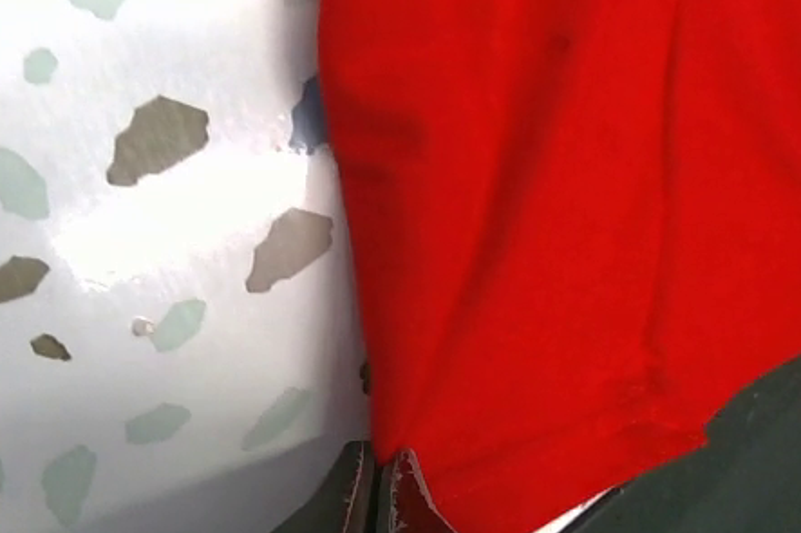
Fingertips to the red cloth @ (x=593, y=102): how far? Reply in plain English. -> The red cloth @ (x=593, y=102) sits 3.8 inches from the gripper's fingertips.
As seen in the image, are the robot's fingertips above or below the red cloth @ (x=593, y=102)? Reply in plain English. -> In the image, the robot's fingertips are below the red cloth @ (x=593, y=102).
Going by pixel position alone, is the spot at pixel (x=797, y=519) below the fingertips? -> Yes.
